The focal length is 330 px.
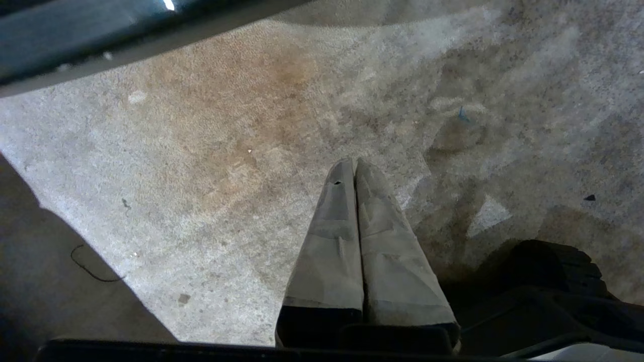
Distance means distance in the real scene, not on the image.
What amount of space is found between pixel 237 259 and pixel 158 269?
0.459 ft

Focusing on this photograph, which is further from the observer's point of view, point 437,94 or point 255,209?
point 255,209

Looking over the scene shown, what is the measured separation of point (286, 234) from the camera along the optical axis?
1.723ft

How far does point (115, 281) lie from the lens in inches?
22.34

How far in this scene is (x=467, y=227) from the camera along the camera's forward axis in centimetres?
51.1

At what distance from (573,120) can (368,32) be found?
31.5cm

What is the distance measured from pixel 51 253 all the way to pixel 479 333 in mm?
664

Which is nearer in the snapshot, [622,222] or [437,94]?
[437,94]

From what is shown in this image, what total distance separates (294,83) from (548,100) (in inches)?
13.97

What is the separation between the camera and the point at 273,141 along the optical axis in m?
0.480

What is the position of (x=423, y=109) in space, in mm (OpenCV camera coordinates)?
(144, -109, 459)

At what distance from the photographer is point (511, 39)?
427 mm

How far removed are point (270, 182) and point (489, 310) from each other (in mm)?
331

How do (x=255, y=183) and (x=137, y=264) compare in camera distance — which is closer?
(x=255, y=183)

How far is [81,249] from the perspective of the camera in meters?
0.549

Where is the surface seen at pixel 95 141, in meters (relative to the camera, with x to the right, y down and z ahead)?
(-0.343, -0.069, 0.491)

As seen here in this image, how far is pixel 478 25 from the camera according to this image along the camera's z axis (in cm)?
42.3

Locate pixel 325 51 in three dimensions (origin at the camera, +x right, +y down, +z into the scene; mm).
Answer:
(5, -183, 440)

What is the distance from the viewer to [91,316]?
592 mm

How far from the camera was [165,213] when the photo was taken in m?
0.523

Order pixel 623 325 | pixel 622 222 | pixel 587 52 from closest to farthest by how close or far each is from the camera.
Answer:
pixel 623 325
pixel 587 52
pixel 622 222

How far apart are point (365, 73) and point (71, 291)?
62.5cm

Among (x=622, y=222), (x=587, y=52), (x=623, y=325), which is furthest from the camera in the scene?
(x=622, y=222)
